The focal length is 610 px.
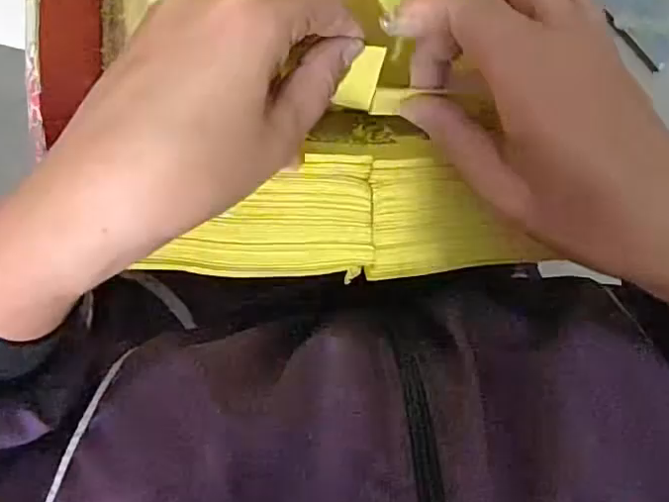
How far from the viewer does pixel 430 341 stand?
260mm

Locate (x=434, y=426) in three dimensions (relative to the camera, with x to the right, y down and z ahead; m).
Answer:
(0.037, 0.064, 0.213)

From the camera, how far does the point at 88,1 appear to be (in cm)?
31.8

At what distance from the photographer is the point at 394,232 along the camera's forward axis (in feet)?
0.900

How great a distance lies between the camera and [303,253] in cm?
27.1

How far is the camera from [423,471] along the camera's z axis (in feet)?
0.643

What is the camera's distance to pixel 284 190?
261mm

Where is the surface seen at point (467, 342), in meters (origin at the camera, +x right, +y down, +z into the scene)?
(0.058, 0.040, 0.257)

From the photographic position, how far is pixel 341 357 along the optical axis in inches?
9.80

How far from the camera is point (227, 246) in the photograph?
265 millimetres

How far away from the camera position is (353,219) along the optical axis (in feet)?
0.883
